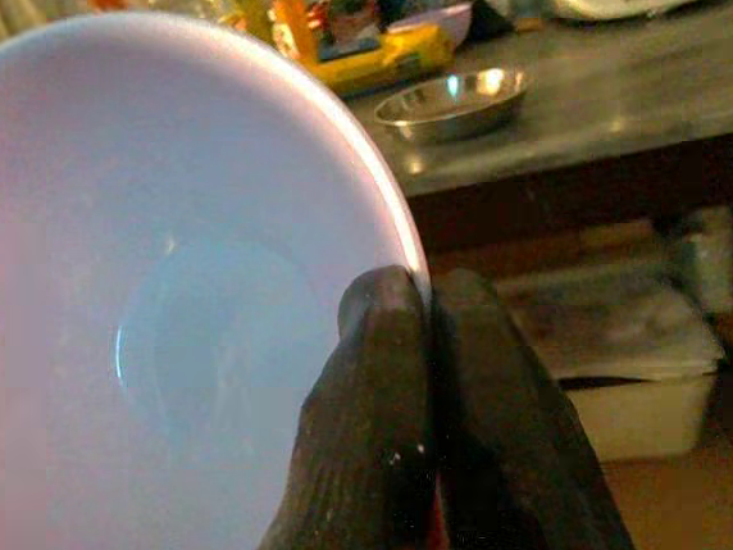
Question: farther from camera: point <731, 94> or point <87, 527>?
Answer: point <731, 94>

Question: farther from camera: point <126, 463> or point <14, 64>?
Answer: point <126, 463>

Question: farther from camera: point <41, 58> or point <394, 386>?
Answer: point <41, 58>

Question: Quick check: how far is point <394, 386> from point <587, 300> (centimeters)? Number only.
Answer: 86.2

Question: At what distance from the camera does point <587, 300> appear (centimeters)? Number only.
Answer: 84.5

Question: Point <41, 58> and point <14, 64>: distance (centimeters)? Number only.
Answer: 0.6

